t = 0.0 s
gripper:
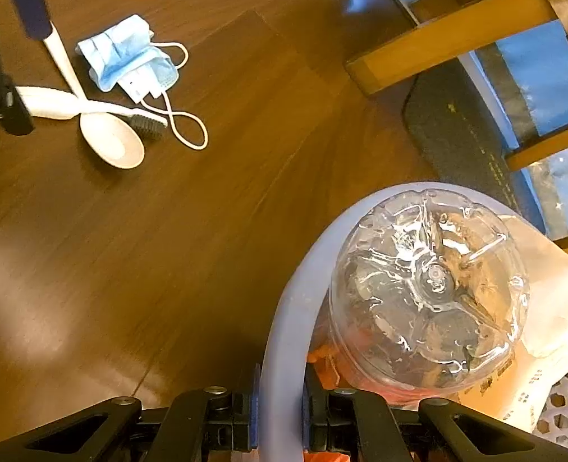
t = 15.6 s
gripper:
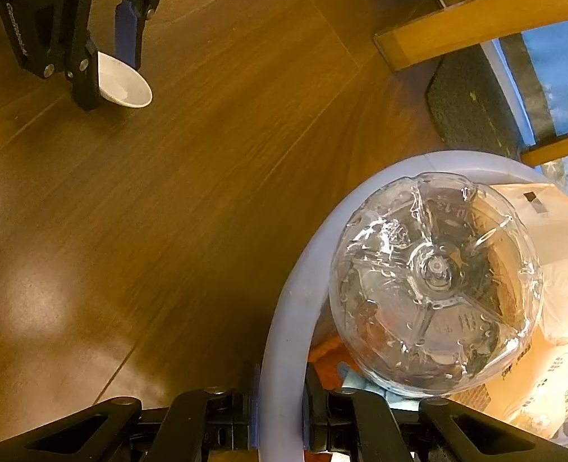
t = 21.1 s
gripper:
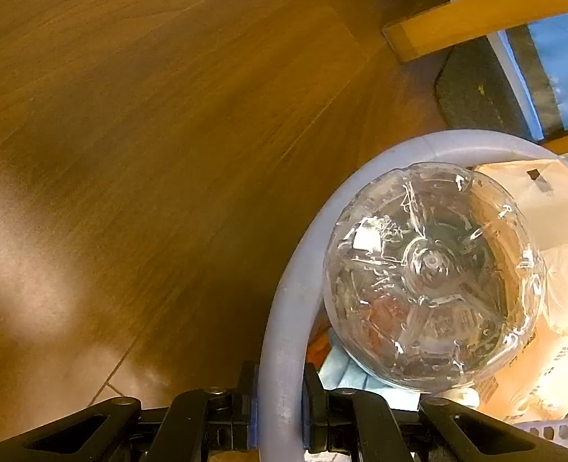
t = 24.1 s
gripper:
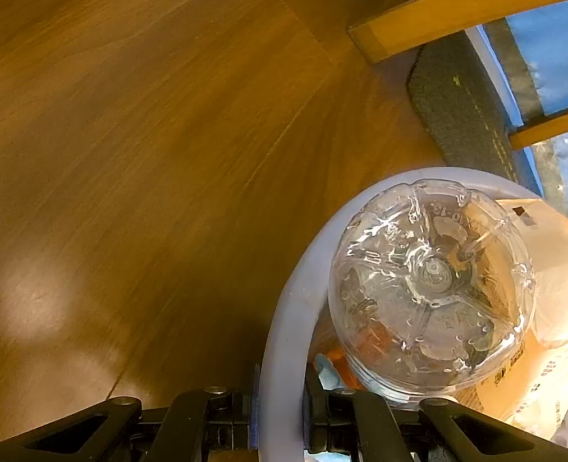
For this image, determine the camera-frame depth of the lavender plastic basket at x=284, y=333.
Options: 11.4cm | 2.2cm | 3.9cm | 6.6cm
11.4cm

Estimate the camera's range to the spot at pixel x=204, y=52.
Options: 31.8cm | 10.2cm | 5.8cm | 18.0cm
31.8cm

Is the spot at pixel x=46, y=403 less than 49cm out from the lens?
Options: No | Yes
Yes

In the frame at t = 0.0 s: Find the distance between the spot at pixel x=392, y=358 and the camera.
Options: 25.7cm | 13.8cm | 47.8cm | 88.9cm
13.8cm

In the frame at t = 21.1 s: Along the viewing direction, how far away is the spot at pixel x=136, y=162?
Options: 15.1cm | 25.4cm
25.4cm

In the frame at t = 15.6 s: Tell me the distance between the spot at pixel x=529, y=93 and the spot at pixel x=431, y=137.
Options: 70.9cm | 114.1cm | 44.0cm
44.0cm

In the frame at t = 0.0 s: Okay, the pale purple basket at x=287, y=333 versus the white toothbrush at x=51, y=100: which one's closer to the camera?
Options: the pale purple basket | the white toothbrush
the pale purple basket

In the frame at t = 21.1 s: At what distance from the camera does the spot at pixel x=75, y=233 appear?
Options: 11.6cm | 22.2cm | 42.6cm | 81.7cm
22.2cm

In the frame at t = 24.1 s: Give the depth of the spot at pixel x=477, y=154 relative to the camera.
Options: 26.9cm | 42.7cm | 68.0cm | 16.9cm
68.0cm

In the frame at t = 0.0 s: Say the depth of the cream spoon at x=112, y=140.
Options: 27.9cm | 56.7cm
27.9cm

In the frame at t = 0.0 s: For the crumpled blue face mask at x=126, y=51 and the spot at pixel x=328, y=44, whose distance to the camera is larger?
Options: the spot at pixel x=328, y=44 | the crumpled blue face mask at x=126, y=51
the spot at pixel x=328, y=44

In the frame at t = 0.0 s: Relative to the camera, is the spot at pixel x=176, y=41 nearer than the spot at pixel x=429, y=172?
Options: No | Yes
Yes

